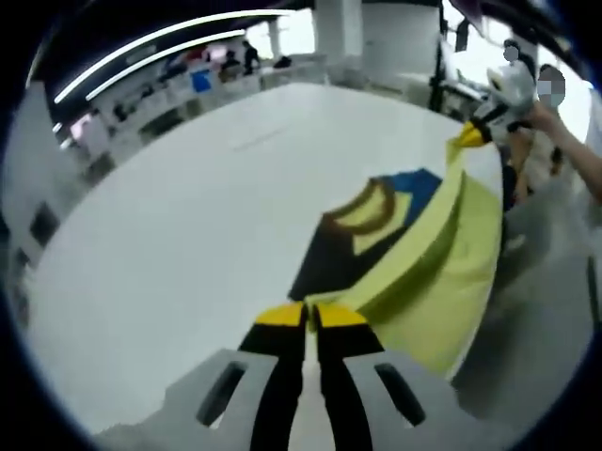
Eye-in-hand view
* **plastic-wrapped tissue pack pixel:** Not visible.
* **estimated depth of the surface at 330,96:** 75.0 cm.
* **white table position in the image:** 169,207
